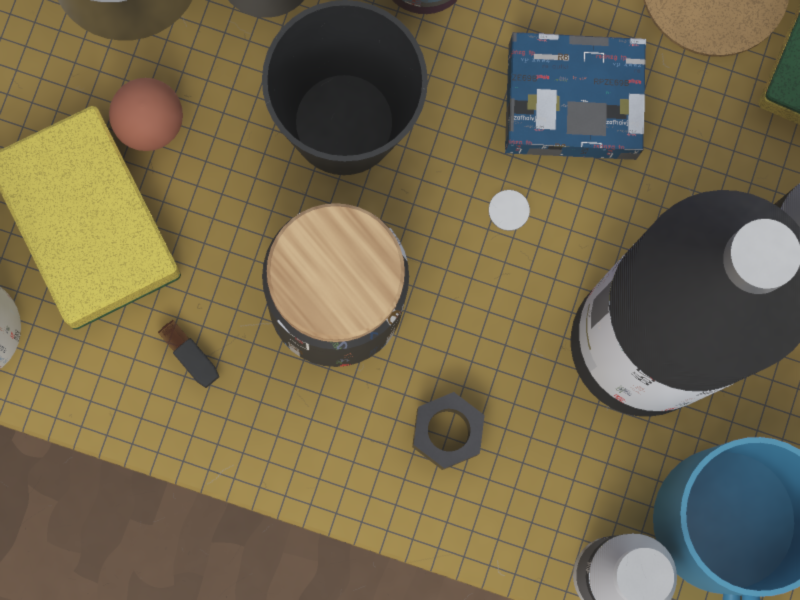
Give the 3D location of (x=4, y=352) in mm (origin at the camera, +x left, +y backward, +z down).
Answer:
(225, -1044, 30)

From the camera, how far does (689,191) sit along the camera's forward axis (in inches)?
43.36

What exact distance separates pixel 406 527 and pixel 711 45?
0.344 metres

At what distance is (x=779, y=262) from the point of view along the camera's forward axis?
0.779m

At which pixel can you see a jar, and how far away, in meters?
(335, 284), 0.972 meters

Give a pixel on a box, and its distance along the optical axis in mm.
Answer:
(575,96), 1079 mm

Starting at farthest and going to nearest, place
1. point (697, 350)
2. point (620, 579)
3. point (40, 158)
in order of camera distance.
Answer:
point (40, 158)
point (620, 579)
point (697, 350)

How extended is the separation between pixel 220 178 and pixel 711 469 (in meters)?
0.337

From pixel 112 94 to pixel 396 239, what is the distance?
218 mm

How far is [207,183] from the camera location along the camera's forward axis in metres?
1.092

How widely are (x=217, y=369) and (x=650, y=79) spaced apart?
1.030 feet

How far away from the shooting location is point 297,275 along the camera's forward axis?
0.972 m

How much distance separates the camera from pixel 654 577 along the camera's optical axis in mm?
953

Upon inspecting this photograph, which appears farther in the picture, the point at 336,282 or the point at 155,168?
the point at 155,168

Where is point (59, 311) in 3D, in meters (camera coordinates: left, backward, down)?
(0.200, -1.078, 0.007)

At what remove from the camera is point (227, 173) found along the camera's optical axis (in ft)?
3.587

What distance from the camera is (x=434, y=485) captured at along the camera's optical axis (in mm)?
1071

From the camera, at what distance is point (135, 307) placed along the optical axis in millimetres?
1080

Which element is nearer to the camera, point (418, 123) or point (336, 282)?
point (336, 282)
